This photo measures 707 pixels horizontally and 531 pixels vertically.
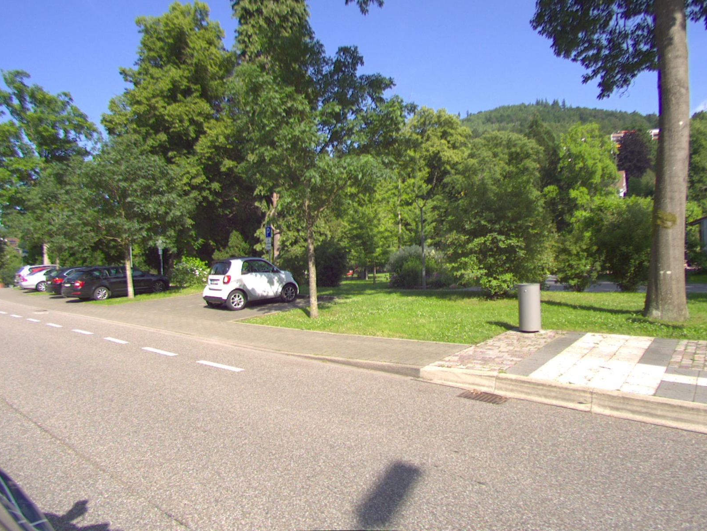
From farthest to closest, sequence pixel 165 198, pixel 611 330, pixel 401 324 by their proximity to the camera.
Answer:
pixel 165 198 > pixel 401 324 > pixel 611 330

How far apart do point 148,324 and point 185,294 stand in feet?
26.7

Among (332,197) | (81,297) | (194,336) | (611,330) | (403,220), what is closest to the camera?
(611,330)

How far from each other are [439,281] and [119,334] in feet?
49.4

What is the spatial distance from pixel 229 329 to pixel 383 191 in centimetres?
2401

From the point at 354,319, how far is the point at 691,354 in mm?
6134

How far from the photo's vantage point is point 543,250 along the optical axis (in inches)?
455

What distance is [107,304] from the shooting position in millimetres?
17357

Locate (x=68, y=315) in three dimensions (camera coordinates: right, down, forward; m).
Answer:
(-9.60, 1.64, 14.81)

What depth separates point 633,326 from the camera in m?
7.23

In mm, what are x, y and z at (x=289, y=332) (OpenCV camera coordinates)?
(-1339, 1355, 9156)

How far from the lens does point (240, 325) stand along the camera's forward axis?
1065 centimetres

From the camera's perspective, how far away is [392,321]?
9.42 meters

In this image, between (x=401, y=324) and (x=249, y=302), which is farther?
(x=249, y=302)

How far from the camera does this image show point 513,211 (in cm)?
1085

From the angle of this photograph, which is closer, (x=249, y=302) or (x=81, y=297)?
(x=249, y=302)

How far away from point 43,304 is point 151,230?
6.48 metres

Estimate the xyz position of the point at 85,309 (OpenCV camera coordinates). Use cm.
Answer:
(-988, 157, 1626)

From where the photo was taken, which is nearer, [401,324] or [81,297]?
[401,324]

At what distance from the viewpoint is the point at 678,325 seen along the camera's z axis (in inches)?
283

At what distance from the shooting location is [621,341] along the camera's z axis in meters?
6.29

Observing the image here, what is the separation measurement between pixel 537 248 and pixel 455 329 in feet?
14.8

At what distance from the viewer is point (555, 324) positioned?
797cm
